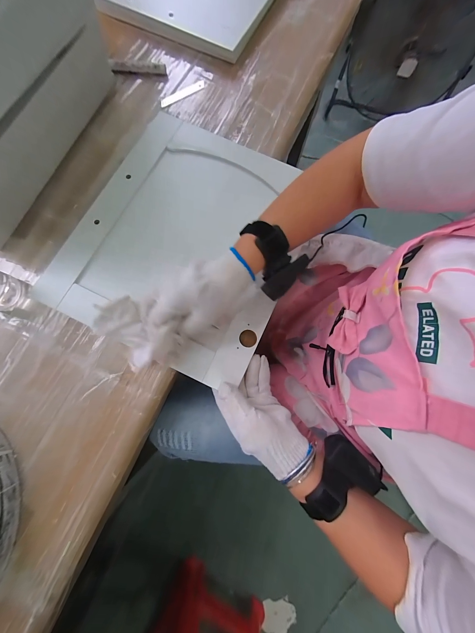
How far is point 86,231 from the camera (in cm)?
36.5

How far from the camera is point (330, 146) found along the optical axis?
54.01 inches

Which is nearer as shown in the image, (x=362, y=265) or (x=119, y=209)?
(x=119, y=209)

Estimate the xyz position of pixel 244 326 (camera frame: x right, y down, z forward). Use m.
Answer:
(0.010, 0.015, 0.345)

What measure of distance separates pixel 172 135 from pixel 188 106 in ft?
0.294

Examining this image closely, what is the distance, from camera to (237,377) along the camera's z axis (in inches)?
13.09

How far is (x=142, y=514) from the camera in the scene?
90.0 centimetres

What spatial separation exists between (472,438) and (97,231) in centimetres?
49.0

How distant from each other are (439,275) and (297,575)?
1401 millimetres

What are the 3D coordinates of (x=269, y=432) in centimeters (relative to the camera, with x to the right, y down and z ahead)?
(3.8, 13.8, 27.8)

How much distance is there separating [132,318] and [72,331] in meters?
0.103

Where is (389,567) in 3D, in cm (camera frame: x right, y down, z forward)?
(16.1, 26.6, 24.6)

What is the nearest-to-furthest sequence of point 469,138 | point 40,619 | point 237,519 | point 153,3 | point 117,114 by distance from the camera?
point 469,138 → point 40,619 → point 117,114 → point 153,3 → point 237,519

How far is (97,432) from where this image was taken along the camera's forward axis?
0.314 metres

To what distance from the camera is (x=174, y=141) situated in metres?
0.406

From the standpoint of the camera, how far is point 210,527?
101.0cm

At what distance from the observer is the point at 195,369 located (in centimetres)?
32.9

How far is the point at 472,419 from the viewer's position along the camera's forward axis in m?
0.162

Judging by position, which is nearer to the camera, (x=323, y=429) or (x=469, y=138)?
(x=469, y=138)

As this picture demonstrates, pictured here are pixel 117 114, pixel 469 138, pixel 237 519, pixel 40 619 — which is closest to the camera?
pixel 469 138

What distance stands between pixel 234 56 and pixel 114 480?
0.752 m

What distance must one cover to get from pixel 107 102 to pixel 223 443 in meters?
0.638
